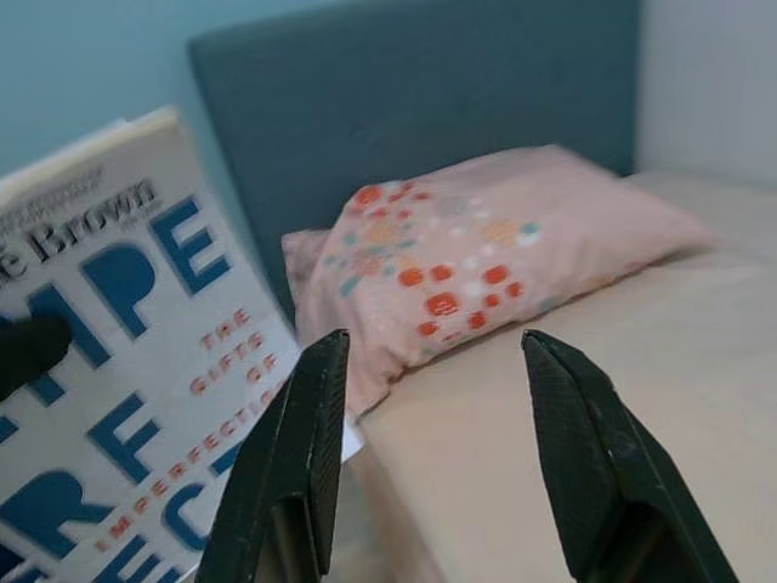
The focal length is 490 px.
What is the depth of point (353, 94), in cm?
85.6
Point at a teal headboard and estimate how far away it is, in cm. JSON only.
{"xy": [344, 96], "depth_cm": 85.3}
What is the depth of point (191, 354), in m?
0.193
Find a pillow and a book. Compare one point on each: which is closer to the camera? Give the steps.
Pillow: at (470, 248), depth: about 73.9 cm
Book: at (119, 443), depth: about 18.2 cm
Depths: 18.2 < 73.9
Answer: book
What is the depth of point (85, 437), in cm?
17.3
